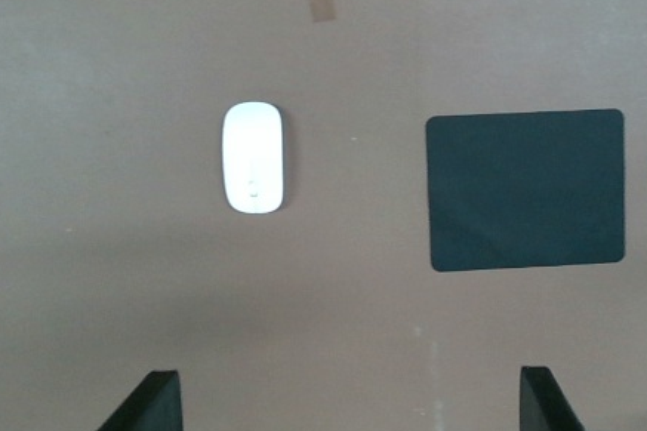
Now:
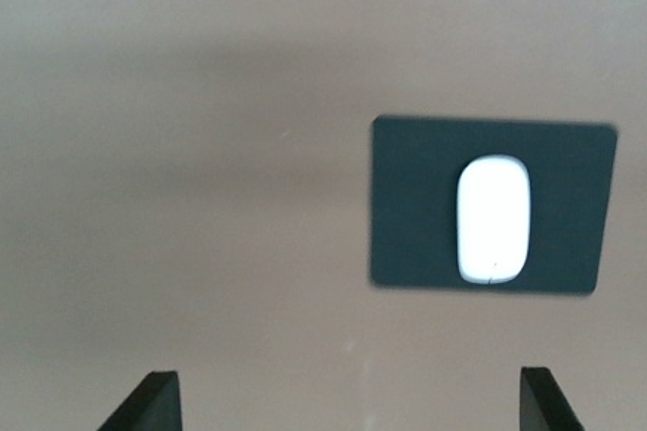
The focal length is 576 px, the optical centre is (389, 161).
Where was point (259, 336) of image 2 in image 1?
[336, 330]
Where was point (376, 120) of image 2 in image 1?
[429, 122]
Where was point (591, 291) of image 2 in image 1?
[621, 256]
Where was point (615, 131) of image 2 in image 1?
[621, 115]
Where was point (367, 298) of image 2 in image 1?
[431, 283]
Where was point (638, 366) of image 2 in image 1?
out of view
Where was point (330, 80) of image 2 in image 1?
[390, 92]
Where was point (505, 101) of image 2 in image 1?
[531, 98]
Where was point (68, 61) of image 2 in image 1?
[172, 92]
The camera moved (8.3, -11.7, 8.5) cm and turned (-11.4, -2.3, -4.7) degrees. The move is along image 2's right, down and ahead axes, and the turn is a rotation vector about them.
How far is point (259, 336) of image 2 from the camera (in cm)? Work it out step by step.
In image 1: (336, 330)
Lens distortion: small
Corrected for the turn = (336, 330) rotated by (11.4, 2.3, 4.7) degrees = (352, 207)
Parallax in y = 207 - 336 = -129 px
Pixels from centre = 207 - 161 = 46 px
Depth = (focal length * move down - pixels from centre * move ahead) / parallax = (576 * (-11.7) - 46 * 8.5) / (-129) = (-6739.2 - 391) / (-129) = -7130.2 / (-129) = 55.3 cm
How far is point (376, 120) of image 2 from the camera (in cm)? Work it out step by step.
In image 1: (429, 122)
Lens distortion: small
Corrected for the turn = (429, 122) rotated by (11.4, 2.3, 4.7) degrees = (462, 8)
Parallax in y = 8 - 120 = -112 px
Pixels from centre = 8 - 161 = -153 px
Depth = (focal length * move down - pixels from centre * move ahead) / parallax = (576 * (-11.7) - (-153) * 8.5) / (-112) = (-6739.2 - (-1300.5)) / (-112) = -5438.7 / (-112) = 48.6 cm
